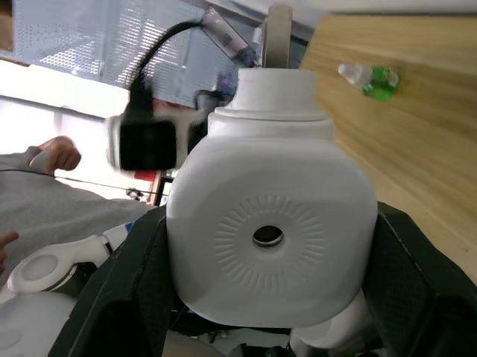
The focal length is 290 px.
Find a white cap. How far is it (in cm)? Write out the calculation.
Position in the image: (358, 74)
Edge pixels: (343, 75), (372, 75)
Apparent size = 372 − 343 = 29 px
Physical size ≈ 3.5 cm
Depth = focal length × physical size / apparent size = 290 × 3.5 / 29 = 35.0 cm
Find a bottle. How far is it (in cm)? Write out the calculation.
Position in the image: (376, 82)
Edge pixels: (338, 70), (395, 88)
Apparent size = √((395 − 338)² + (88 − 70)²) = 60 px
Physical size ≈ 7.8 cm
Depth = focal length × physical size / apparent size = 290 × 7.8 / 60 = 37.7 cm
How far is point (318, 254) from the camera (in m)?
0.078
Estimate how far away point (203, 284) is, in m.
0.080
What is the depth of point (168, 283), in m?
0.080
